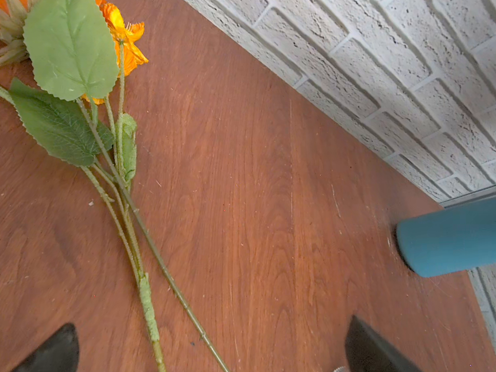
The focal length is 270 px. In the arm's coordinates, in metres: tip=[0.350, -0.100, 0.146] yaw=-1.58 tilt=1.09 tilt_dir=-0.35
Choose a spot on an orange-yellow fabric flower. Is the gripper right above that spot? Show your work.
Orange-yellow fabric flower: pixel (128, 34)
Going straight down, the gripper lands at: (107, 342)
Error right in the picture ≈ -0.037 m, after correcting for the viewing angle (in raw pixels, the point is right of the landing spot)
Error up in the picture ≈ 0.238 m
Picture right, in the arm's axes = (cos(yaw), sin(yaw)) = (cos(-1.58), sin(-1.58)) = (-0.009, -1.000)
Picture up, in the arm's axes = (-sin(yaw), cos(yaw)) = (1.000, -0.009)
Move = error right * picture right + error up * picture up = -0.037 * (-0.009, -1.000) + 0.238 * (1.000, -0.009) = (0.238, 0.035) m
Target = tip + move = (0.350, -0.100) + (0.238, 0.035) = (0.588, -0.065) m
Length of the move = sqrt(0.238^2 + 0.035^2) = 0.241 m
Lined up (within 0.02 m)? 0.241 >= 0.02, so no
